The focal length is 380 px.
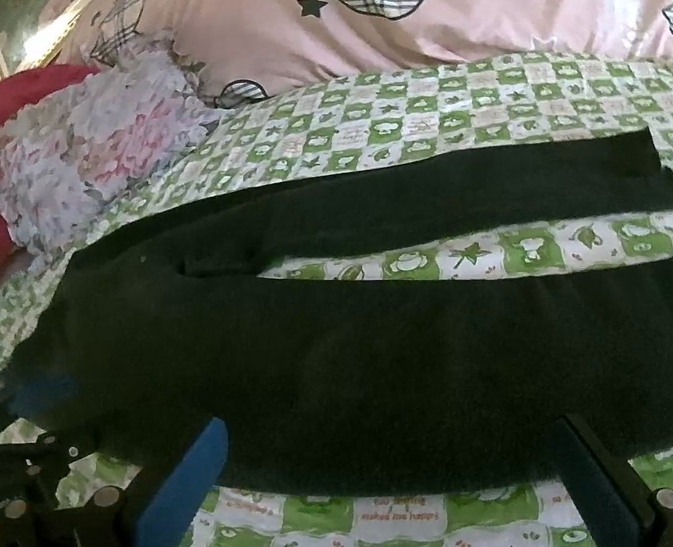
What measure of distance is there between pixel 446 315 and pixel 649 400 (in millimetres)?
115

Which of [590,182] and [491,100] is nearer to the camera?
[590,182]

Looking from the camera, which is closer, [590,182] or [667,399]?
[667,399]

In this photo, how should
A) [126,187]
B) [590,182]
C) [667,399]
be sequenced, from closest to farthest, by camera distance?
1. [667,399]
2. [590,182]
3. [126,187]

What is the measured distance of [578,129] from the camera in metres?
0.31

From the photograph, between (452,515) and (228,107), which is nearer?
(452,515)

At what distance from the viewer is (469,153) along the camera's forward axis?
31.1 centimetres

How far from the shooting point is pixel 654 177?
0.21 meters

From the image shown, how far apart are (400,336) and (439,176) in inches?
6.31

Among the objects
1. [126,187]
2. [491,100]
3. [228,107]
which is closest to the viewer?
[491,100]

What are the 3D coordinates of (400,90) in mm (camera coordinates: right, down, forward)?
(79, -251, 474)

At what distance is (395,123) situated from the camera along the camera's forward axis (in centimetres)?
43.0

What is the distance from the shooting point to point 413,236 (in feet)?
0.89

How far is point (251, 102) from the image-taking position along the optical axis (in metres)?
0.61

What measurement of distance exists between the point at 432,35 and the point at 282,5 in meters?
0.23

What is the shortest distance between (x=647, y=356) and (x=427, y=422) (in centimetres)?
11.1

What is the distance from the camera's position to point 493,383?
6.22 inches

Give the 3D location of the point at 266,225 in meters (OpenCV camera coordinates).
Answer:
(-0.059, -0.041, 0.317)

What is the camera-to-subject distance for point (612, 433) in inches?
4.60

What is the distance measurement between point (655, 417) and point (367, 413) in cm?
13.6

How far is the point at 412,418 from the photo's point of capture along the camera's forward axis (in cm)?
16.3

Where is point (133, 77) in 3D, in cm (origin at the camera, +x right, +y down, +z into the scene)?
(-37.8, -35.7, 55.5)

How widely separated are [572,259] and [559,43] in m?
0.44
